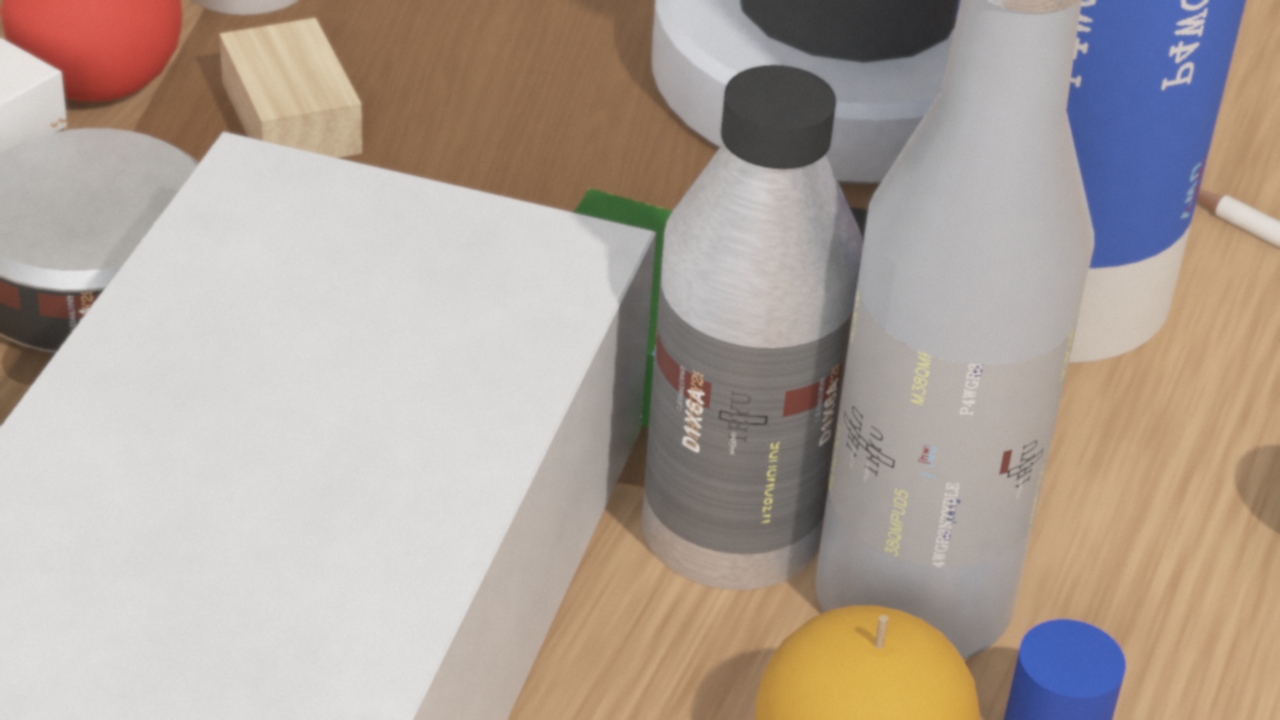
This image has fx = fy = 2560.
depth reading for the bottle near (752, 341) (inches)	28
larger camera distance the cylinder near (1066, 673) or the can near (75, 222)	can
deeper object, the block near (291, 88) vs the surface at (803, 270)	block near (291, 88)
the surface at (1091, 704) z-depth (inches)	28
